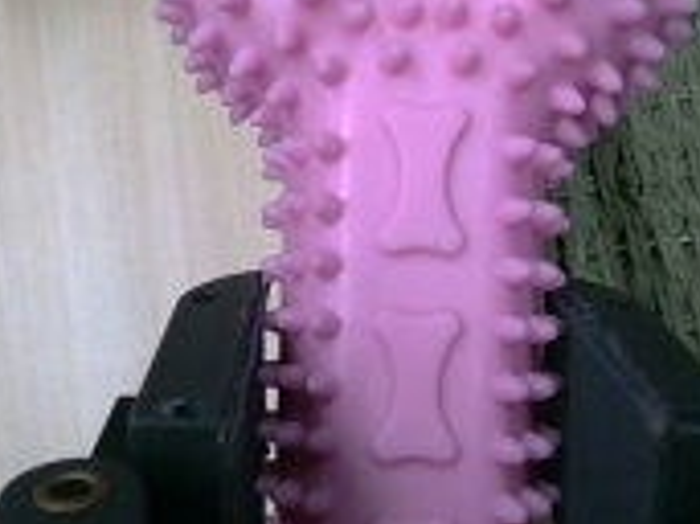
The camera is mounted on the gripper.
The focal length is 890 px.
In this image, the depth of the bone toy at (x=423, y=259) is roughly 7.3 centimeters.
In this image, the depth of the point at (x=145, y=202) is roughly 30.0 centimeters.
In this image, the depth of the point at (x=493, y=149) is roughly 7.3 centimeters.
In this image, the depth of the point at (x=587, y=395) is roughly 7.8 centimeters.
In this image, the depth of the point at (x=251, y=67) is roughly 7.5 centimeters.
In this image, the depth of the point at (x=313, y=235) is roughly 7.5 centimeters.
